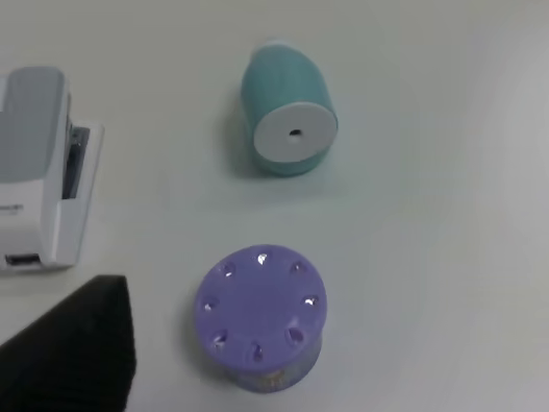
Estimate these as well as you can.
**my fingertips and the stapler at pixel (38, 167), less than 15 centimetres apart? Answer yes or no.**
no

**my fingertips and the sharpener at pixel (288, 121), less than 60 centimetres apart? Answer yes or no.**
yes

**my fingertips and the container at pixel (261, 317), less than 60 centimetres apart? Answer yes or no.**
yes

